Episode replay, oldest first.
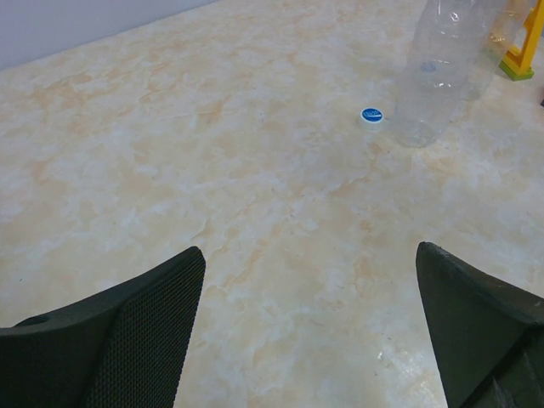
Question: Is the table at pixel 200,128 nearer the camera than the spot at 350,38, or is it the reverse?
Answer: The table at pixel 200,128 is nearer the lens.

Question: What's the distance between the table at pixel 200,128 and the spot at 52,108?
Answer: I get 19.1 cm.

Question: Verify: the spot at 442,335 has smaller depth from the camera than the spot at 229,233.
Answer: yes

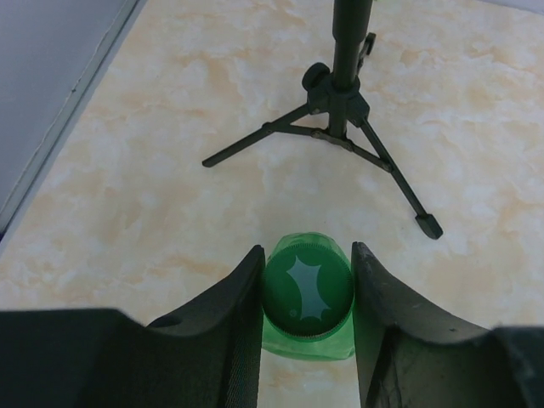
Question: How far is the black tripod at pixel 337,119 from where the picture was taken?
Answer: Approximately 26.1 cm.

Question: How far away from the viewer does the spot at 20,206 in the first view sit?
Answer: The spot at 20,206 in the first view sits about 38.9 cm away.

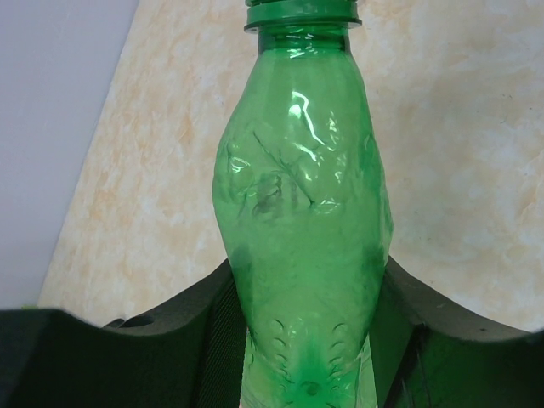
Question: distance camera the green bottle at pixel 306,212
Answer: Roughly 9.3 cm from the viewpoint.

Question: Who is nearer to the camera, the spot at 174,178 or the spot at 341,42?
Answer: the spot at 341,42

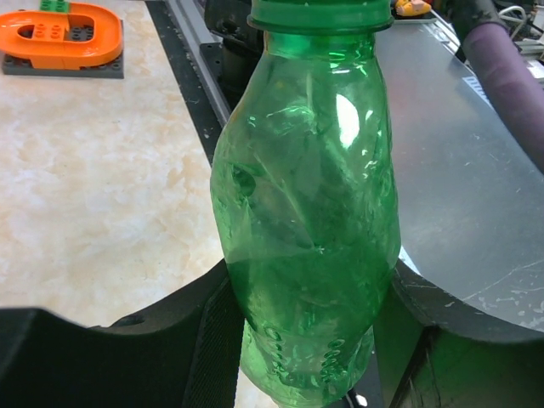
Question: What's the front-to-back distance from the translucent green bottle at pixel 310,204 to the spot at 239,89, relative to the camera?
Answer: That's about 40.4 cm.

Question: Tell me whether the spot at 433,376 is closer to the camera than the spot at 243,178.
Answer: yes

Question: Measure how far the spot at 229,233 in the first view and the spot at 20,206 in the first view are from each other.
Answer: Approximately 21.1 cm.

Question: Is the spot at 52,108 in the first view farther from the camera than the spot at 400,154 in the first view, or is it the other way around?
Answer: Farther: the spot at 52,108 in the first view

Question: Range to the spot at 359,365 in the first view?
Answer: It's roughly 28.0 cm from the lens.

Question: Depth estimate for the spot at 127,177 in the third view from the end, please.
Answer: The depth is 31.0 cm.

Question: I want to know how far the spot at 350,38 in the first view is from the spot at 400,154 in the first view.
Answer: approx 26.1 cm

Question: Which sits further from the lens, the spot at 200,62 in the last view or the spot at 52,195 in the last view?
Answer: The spot at 200,62 in the last view.

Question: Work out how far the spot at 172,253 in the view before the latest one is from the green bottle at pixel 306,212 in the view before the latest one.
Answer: The distance is about 37.6 cm.

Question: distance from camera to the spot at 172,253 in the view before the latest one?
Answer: The spot at 172,253 in the view before the latest one sits about 44.4 cm away.

